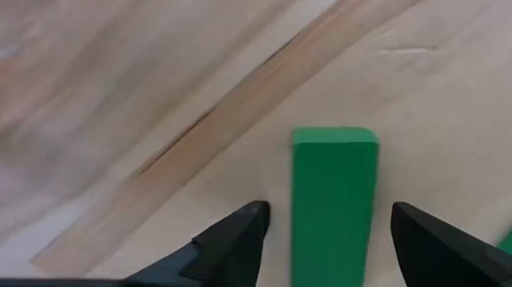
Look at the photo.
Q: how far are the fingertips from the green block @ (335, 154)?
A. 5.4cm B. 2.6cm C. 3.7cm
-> B. 2.6cm
